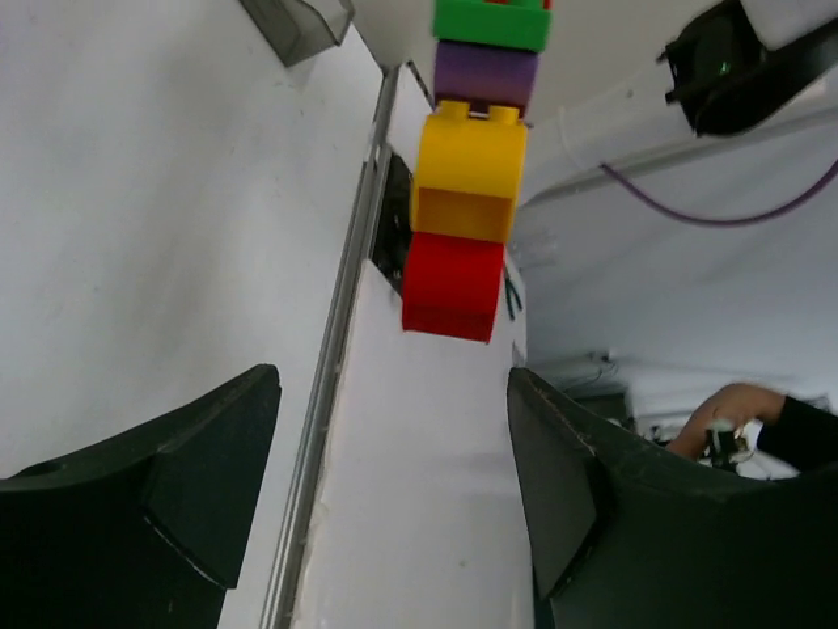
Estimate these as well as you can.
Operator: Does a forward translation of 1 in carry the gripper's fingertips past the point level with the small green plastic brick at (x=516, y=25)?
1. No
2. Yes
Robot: 1.
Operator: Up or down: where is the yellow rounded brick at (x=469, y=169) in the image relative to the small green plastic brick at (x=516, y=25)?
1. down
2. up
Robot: 1.
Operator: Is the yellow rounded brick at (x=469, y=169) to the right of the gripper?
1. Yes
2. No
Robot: 1.
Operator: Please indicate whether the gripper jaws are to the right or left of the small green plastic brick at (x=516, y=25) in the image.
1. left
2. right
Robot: 1.
